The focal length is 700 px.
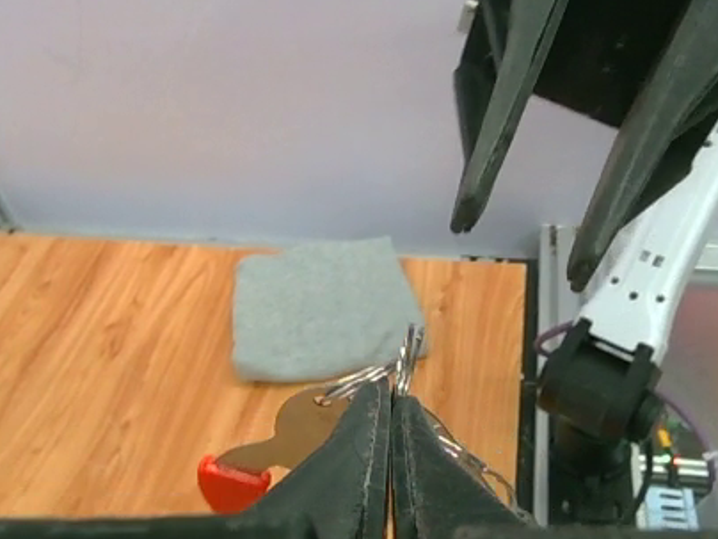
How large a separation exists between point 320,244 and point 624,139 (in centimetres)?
66.2

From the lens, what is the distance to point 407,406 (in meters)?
0.129

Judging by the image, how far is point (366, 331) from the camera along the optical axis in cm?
69.7

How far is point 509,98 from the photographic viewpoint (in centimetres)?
15.0

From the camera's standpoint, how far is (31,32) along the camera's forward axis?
2.547 feet

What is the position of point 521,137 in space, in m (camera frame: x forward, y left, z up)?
(0.755, -0.176, 0.142)

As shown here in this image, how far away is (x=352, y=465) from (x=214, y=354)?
646 millimetres

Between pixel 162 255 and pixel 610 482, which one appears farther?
pixel 162 255

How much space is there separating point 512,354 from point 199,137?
0.437 m

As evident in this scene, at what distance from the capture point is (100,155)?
872 mm

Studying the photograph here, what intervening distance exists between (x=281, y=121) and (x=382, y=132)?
0.376 ft

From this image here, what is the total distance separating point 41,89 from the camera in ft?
2.701

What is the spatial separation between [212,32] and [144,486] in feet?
1.491

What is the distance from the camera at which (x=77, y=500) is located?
609mm

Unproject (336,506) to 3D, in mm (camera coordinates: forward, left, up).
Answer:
(83, 3, -29)

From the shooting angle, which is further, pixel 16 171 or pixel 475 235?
pixel 16 171

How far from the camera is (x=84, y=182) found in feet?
2.970

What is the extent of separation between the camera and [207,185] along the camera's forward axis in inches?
34.37

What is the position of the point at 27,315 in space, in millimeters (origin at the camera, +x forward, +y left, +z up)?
(793, 372, -53)

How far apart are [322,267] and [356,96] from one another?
187 mm

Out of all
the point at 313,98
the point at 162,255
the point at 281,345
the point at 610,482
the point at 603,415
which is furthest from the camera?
the point at 162,255

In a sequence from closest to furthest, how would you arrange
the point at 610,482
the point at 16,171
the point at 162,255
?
the point at 610,482 < the point at 162,255 < the point at 16,171

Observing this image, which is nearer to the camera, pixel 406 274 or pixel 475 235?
pixel 406 274
